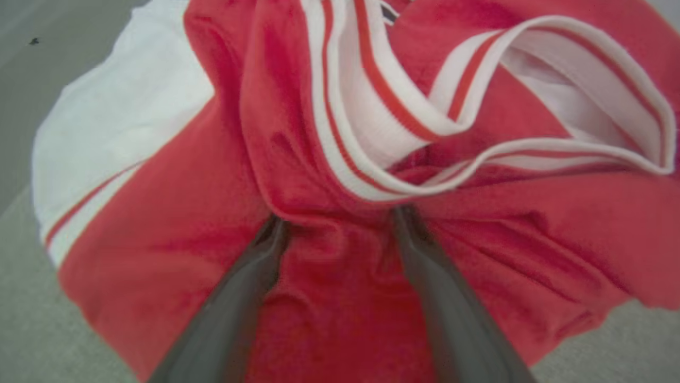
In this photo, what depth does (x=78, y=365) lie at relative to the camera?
97 millimetres

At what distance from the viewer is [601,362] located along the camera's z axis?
108 mm

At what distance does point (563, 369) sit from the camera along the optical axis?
0.348ft

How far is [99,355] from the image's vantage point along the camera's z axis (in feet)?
0.322

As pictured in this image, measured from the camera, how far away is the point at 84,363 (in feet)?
0.320

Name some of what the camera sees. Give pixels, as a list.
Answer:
- garment (340, 298)
